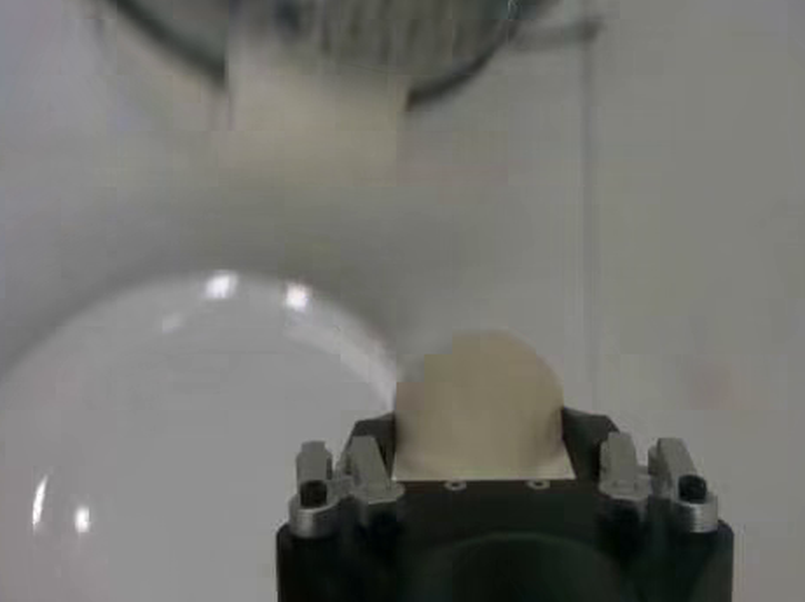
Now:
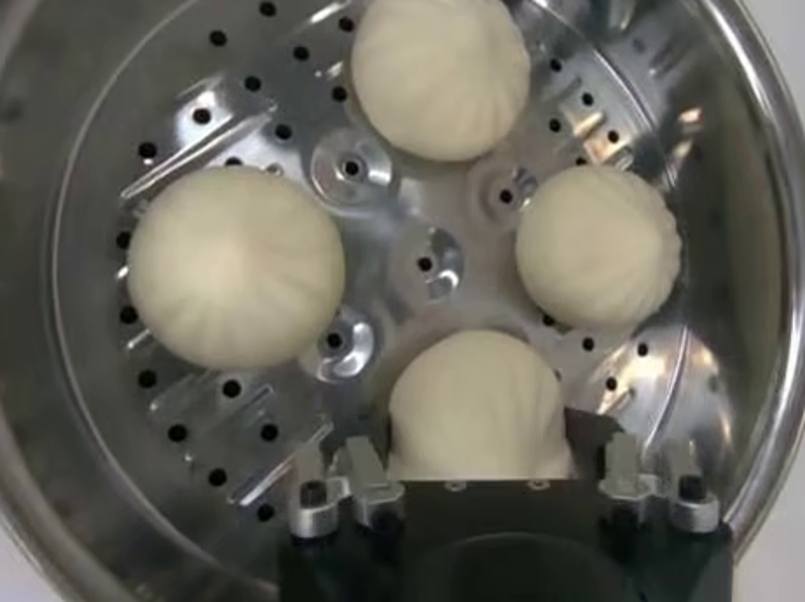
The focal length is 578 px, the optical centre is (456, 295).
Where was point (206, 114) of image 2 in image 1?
out of view
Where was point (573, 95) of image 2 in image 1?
out of view
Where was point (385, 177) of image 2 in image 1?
out of view
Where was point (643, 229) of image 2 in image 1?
out of view
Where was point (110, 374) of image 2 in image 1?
out of view
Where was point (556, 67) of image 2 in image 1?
out of view
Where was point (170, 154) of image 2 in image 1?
out of view
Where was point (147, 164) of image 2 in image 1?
out of view
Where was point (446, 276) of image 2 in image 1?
out of view
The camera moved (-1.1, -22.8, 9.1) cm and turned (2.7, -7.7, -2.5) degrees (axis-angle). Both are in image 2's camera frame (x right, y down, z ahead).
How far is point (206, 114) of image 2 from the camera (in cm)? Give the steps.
Match in image 1: out of view, so can't triangulate
Depth by eye ~ 23.0 cm
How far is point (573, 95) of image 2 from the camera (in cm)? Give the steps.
Match in image 1: out of view, so can't triangulate
Depth by eye ~ 28.3 cm
